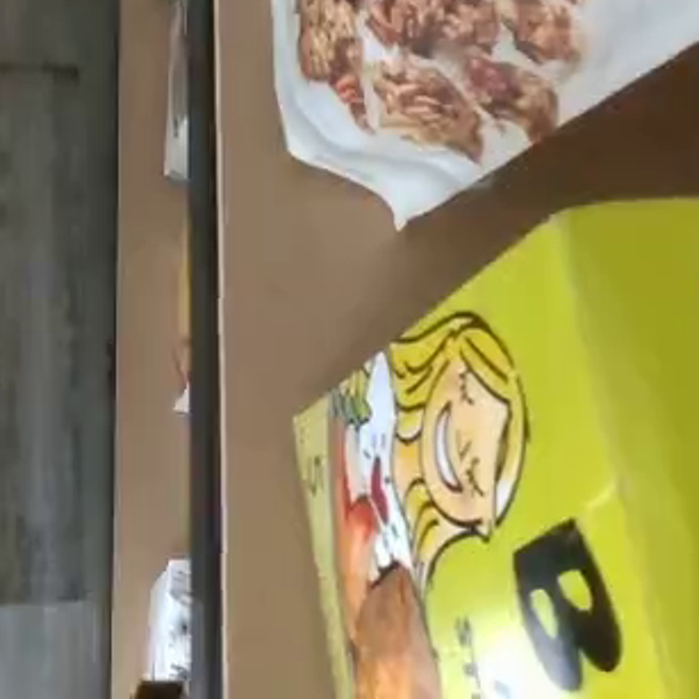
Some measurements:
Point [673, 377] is 15.3 centimetres above the shelf.
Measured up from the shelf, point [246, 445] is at 0.0 centimetres.
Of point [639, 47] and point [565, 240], point [565, 240] is higher.
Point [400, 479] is 7.5 centimetres above the shelf.
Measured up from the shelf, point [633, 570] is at 15.0 centimetres.
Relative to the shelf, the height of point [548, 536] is 13.2 centimetres.
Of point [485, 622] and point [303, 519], point [485, 622] is higher.
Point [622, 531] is 14.9 centimetres above the shelf.
